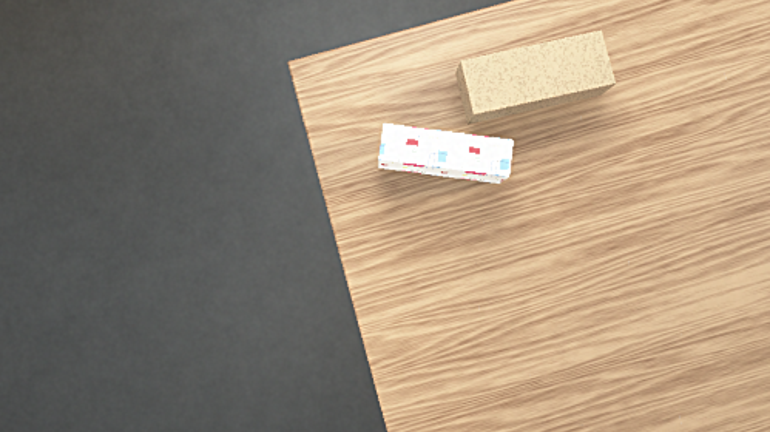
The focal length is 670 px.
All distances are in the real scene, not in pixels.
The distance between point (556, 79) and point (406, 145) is 19.2 centimeters.
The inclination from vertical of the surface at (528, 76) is 90°.
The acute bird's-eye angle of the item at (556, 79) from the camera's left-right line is 12°.
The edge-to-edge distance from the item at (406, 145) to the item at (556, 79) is 2.6 centimeters.
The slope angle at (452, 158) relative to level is 0°.
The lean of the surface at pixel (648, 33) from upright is 90°.
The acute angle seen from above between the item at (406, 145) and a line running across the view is 8°.
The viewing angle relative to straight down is 4°.
